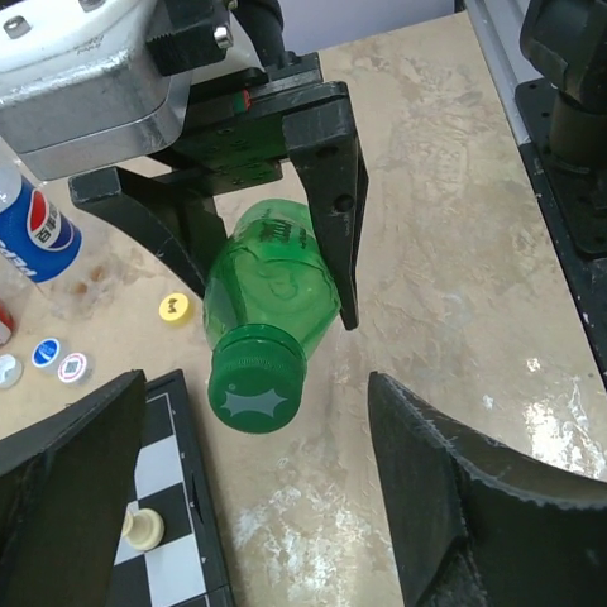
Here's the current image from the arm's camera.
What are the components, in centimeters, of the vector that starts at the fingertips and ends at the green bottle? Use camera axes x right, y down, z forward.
[0.4, -2.8, 3.2]
